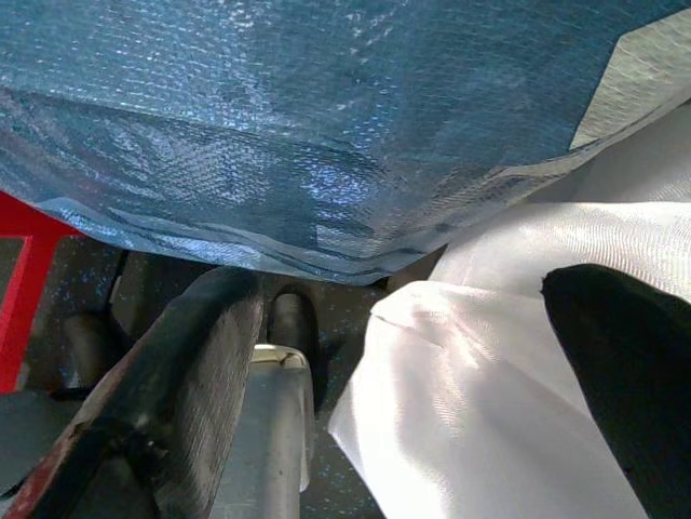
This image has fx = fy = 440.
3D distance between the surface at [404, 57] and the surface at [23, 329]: 23.6 inches.
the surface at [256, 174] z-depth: 6.5 inches.
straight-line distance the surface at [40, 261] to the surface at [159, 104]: 19.5 inches.
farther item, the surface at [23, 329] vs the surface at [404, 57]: The surface at [23, 329].
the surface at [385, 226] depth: 8.2 inches.
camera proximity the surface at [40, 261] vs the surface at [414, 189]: The surface at [414, 189].
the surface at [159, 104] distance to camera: 5.0 inches.
